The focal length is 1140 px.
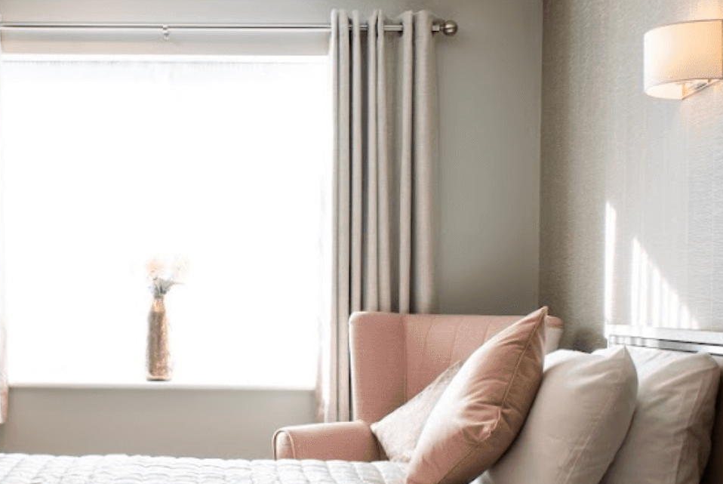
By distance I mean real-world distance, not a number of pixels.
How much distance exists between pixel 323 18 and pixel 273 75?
332mm

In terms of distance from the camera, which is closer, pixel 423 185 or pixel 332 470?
pixel 332 470

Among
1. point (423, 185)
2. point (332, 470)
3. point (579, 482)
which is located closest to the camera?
point (579, 482)

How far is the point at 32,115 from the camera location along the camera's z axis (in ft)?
16.6

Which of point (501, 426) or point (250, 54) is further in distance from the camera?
point (250, 54)

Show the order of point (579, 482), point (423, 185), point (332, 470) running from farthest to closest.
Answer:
point (423, 185)
point (332, 470)
point (579, 482)

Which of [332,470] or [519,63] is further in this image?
[519,63]

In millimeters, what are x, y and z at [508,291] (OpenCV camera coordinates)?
(622, 220, 5050)

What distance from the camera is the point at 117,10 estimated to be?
498 centimetres

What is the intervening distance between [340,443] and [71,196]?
70.8 inches

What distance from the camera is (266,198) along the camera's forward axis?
5.12 meters

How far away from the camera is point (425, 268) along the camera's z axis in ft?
16.0

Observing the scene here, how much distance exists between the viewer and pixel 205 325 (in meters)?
5.05

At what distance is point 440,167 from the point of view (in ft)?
16.6

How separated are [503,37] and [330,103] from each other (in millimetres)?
807

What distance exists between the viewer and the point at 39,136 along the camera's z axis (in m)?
5.05

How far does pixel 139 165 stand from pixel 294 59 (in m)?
0.83

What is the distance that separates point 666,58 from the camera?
3.27 m

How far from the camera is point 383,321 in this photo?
4636 mm

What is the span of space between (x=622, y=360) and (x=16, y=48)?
10.6ft

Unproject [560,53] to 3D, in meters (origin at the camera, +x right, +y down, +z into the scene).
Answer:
(0.79, -0.75, 4.82)

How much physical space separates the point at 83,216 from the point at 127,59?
72cm

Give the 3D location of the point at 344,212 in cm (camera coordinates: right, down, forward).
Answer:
(-8, -12, 488)
